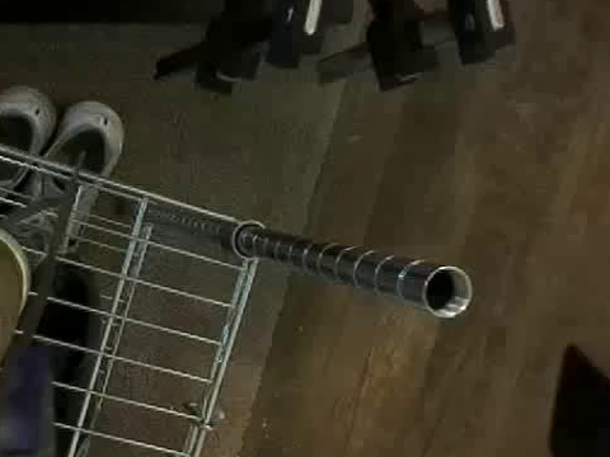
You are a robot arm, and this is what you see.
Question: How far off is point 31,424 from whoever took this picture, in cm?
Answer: 12.3 centimeters

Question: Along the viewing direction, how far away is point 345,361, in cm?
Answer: 151.7 centimeters

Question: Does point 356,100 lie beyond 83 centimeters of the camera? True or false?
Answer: True

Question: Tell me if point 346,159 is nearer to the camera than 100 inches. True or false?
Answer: True

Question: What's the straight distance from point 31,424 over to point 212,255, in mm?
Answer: 705 millimeters

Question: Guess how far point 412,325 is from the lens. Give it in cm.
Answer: 155.9 centimeters

